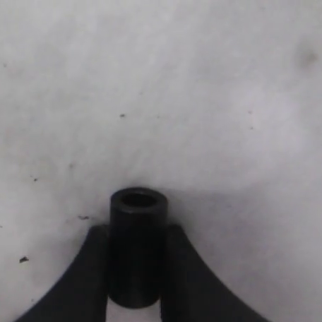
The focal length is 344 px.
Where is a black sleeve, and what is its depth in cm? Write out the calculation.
Position in the image: (138, 247)
Edges: (133, 308), (140, 187)
Span in pixels = √((140 - 133)² + (308 - 187)²) = 121 px
Real span ≈ 3.7 cm
Distance = focal length × real span / span in pixels = 344 × 3.7 / 121 = 10.5 cm
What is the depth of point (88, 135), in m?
0.11
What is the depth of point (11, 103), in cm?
10.6
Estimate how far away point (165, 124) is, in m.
0.11
